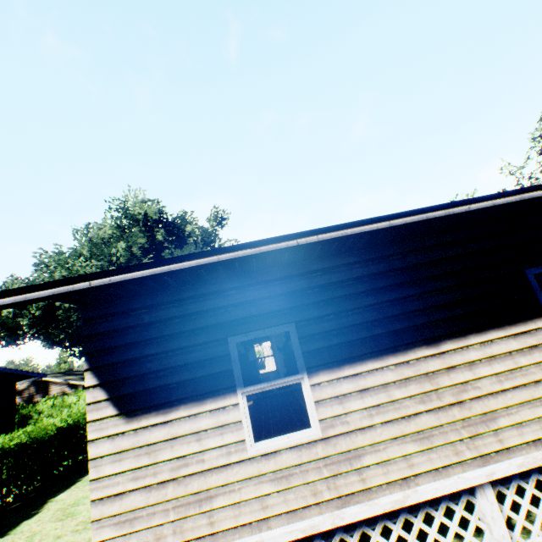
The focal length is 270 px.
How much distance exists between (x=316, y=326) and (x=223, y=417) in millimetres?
1857

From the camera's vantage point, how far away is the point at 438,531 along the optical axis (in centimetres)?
423

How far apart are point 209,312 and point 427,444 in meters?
3.63

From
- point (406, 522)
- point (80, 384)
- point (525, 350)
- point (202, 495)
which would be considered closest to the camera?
point (202, 495)

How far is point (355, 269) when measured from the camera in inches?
175

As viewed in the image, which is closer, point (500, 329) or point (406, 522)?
point (500, 329)

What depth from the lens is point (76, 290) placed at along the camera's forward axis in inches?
118

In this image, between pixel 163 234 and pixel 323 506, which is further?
pixel 163 234

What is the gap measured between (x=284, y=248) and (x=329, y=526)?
3.54 m

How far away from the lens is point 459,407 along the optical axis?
3936 mm

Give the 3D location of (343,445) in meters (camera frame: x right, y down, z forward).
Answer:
(1.00, 2.42, 3.76)

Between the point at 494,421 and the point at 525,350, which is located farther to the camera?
the point at 525,350

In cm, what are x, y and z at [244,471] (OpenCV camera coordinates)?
(-36, 269, 364)

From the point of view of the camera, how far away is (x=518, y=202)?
3.57 meters

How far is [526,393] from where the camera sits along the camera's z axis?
13.2ft

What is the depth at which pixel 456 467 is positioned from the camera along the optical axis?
373 cm

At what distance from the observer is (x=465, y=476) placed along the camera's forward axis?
11.9ft

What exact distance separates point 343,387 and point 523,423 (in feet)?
8.64

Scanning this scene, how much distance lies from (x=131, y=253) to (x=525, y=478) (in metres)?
38.1

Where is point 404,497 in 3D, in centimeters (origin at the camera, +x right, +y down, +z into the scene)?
(174, 295, 353)

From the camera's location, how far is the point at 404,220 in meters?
3.34

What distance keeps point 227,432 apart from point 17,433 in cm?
1271

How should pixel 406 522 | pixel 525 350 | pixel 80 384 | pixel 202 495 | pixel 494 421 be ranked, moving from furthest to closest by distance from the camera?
pixel 80 384
pixel 406 522
pixel 525 350
pixel 494 421
pixel 202 495
